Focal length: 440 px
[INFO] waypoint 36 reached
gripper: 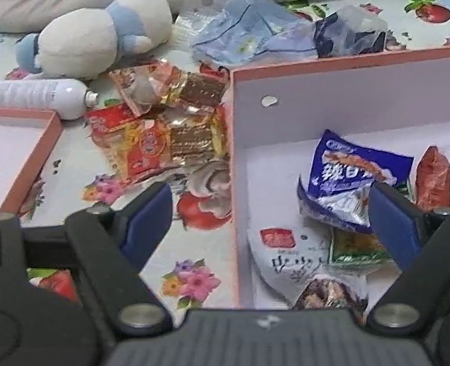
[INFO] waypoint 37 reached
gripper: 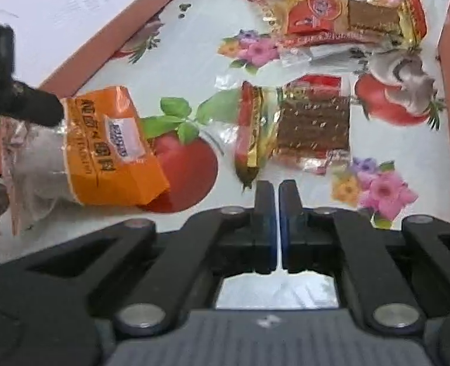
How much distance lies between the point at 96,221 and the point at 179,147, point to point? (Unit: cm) 8.0
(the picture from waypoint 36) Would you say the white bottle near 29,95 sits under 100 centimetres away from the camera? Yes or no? Yes
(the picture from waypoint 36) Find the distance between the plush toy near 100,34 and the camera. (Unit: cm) 60.2
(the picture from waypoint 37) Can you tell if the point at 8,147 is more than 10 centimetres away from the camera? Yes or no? Yes
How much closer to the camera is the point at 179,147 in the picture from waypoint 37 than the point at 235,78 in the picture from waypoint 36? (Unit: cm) 15.3
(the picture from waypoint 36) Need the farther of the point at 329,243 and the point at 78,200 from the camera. point at 78,200
